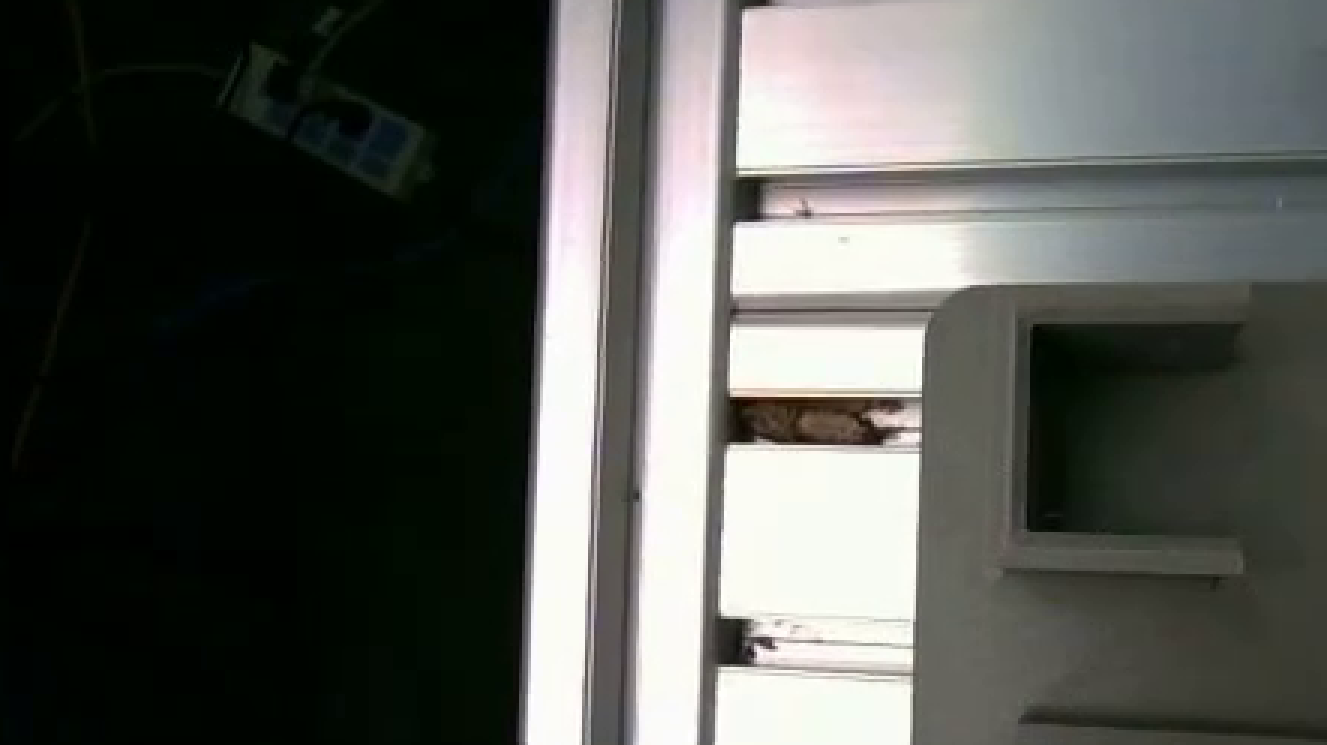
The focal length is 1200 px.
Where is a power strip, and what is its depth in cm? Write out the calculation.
Pixel: (382, 148)
Opposite edges: (314, 158), (348, 91)
Apparent span = sqrt((348 - 314)^2 + (158 - 91)^2) = 75 px
Real span ≈ 6.9 cm
Depth = focal length * real span / apparent span = 1200 * 6.9 / 75 = 110.4 cm
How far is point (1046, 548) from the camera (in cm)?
16.0
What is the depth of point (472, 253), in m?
1.051
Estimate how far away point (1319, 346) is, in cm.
18.4
